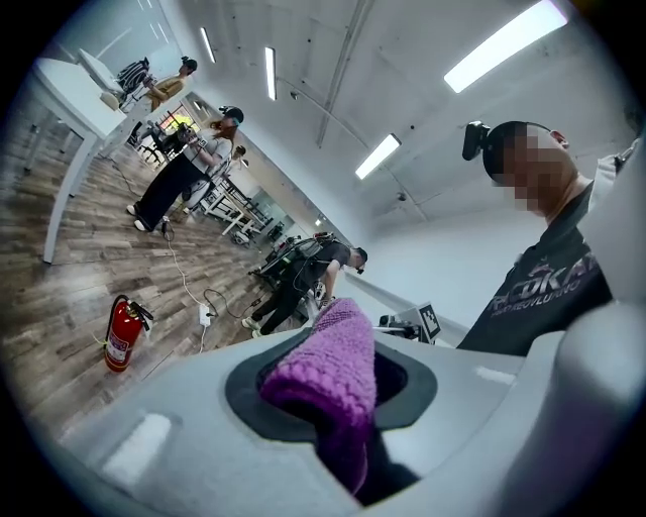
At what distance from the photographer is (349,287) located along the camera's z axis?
10.651ft

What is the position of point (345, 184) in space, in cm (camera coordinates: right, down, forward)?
(51.9, -186.8, 382.9)

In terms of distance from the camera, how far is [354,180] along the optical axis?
11.856 feet

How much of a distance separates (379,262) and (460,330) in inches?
76.93

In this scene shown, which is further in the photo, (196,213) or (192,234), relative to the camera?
(196,213)

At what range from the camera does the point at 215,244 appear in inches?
94.47

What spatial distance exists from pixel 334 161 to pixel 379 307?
3636 mm

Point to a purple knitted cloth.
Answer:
(332, 369)

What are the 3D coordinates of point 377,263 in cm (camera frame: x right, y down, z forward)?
(98.5, 16.0, 288.0)

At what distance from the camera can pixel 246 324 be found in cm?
149.1

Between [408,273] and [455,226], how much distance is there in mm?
991

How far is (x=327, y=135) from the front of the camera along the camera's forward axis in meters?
3.062

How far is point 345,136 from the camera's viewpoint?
2.724 m

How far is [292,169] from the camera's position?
3561mm

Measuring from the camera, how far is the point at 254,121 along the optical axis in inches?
127.78

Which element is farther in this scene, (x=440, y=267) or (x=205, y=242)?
(x=205, y=242)

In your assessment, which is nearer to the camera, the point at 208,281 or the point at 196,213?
the point at 208,281

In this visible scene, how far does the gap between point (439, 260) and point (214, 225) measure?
4.280m
